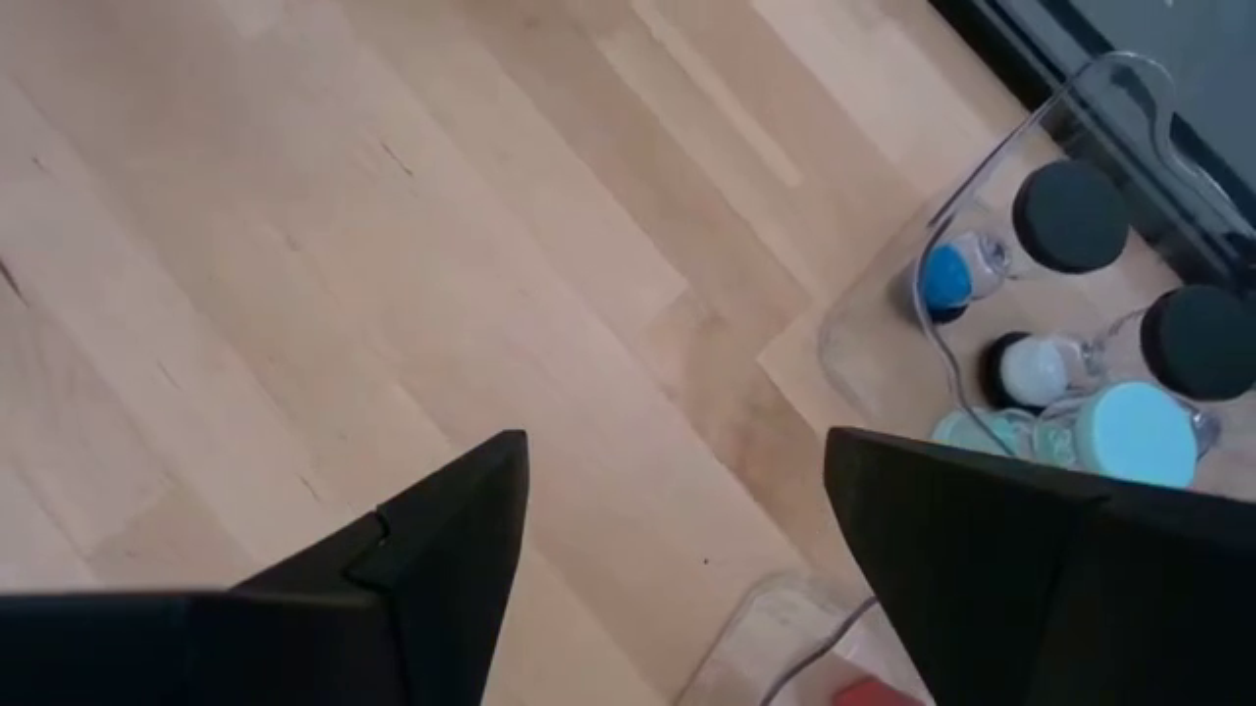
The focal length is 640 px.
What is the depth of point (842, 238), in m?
0.35
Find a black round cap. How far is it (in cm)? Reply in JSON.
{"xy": [1070, 216], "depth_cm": 25.0}
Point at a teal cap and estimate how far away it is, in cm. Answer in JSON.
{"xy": [1135, 434], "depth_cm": 23.7}
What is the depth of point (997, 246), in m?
0.28
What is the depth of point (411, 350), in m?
0.30
